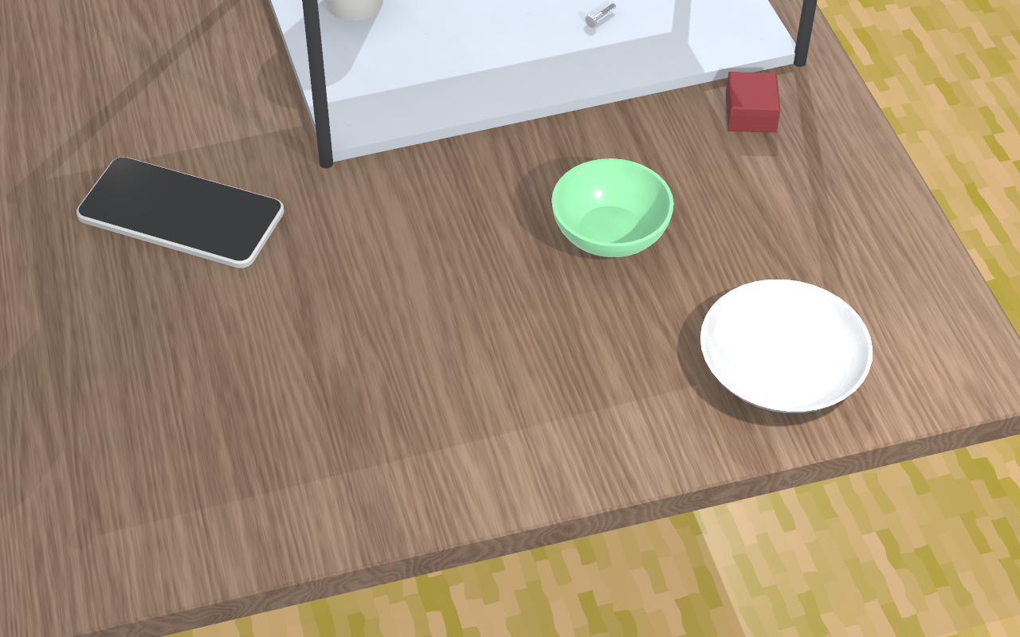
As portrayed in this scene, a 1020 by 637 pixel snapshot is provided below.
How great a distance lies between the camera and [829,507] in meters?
1.999

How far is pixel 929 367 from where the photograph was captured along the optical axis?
1.356 meters

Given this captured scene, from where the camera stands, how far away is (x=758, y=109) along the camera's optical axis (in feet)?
4.928

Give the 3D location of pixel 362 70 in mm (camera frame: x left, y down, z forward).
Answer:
(130, -219, 1554)

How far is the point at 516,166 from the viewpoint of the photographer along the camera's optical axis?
1.494 metres

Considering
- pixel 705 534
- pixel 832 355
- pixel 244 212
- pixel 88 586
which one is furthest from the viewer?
pixel 705 534

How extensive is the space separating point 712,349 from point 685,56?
34.3cm

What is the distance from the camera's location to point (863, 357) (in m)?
1.332

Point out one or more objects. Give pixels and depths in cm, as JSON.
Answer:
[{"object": "bowl", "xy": [612, 207], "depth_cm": 145.9}, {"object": "phone", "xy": [181, 212], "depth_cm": 144.6}]

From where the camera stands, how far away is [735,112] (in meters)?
1.505

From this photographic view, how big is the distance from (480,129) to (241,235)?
23.4cm

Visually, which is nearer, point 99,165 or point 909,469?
point 99,165

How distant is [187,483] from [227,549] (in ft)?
0.218

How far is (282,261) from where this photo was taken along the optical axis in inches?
56.00

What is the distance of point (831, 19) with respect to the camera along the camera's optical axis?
2.549 meters

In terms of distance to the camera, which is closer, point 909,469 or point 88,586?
point 88,586

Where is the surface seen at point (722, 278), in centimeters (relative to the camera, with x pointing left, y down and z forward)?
(-17.1, -3.2, 141.4)

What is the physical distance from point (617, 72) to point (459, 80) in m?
0.140
